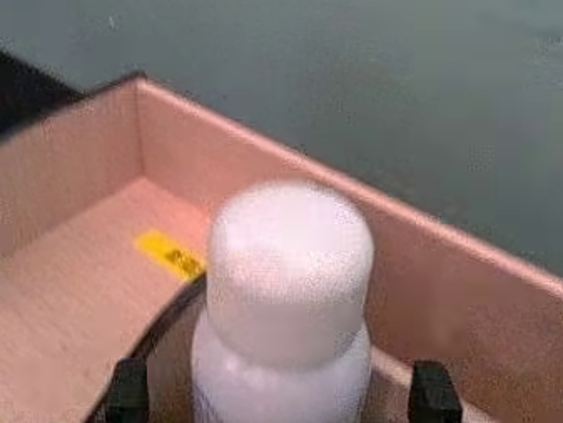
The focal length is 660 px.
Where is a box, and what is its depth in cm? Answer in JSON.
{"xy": [40, 275], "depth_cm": 27.5}
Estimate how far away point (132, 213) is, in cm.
31.0
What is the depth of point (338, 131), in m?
0.402
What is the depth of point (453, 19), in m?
0.320
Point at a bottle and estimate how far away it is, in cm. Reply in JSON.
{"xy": [281, 338], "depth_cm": 13.4}
